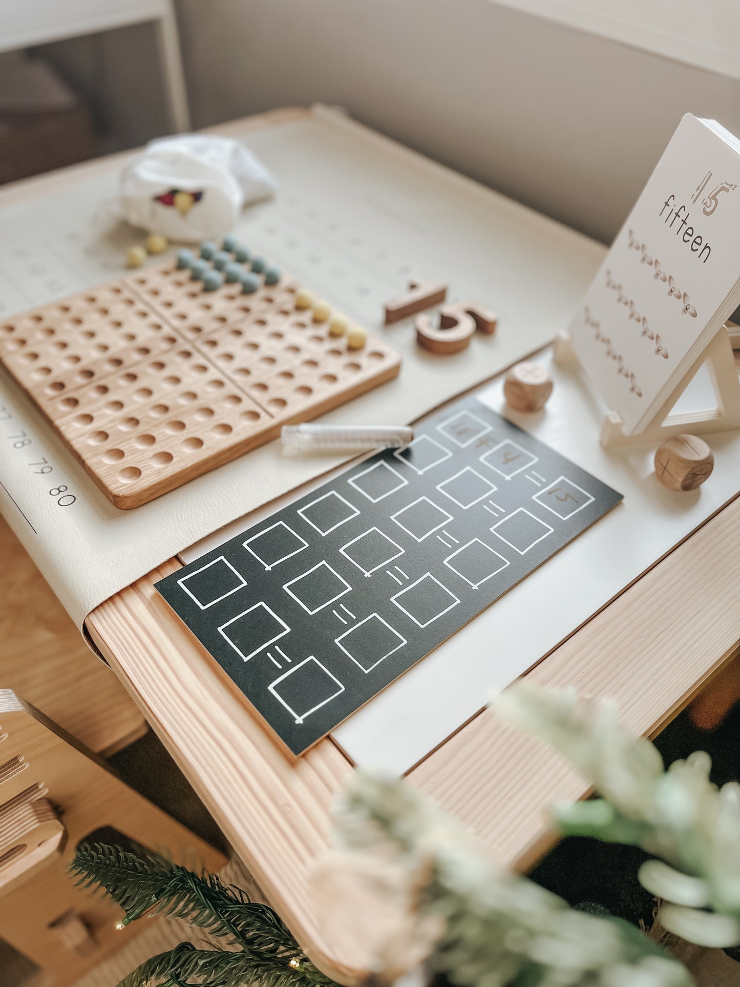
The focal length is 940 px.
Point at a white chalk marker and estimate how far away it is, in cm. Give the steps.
Position in the image: (345, 436)
Edges: (280, 436), (413, 436)
Span in pixels = 413 - 280 = 133 px
True span ≈ 11.5 cm
Depth = focal length · true span / span in pixels = 940 · 11.5 / 133 = 81.3 cm
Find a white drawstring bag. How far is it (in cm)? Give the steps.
Position in the image: (191, 187)
Edges: (121, 196), (272, 176)
Span in pixels = √((272 - 121)² + (196 - 176)²) = 152 px
True span ≈ 17.0 cm
Depth = focal length · true span / span in pixels = 940 · 17.0 / 152 = 105.1 cm
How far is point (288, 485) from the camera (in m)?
0.791
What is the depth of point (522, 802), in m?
0.630
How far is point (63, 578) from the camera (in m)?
0.731
